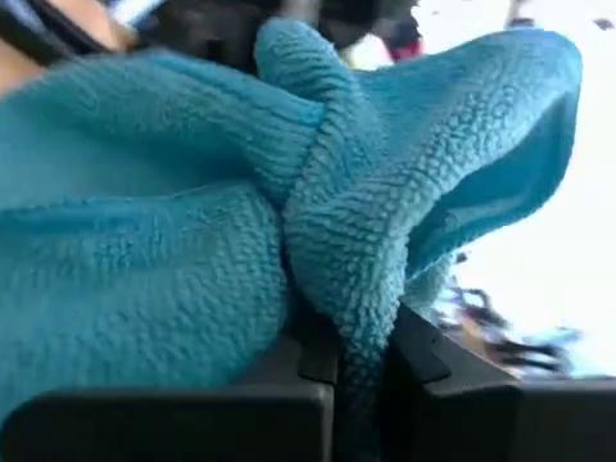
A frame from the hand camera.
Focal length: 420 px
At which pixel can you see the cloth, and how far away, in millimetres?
x=338, y=302, 79 mm

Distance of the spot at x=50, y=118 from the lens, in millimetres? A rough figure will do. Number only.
105

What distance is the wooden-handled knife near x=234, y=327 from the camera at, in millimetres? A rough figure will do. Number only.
not in this picture

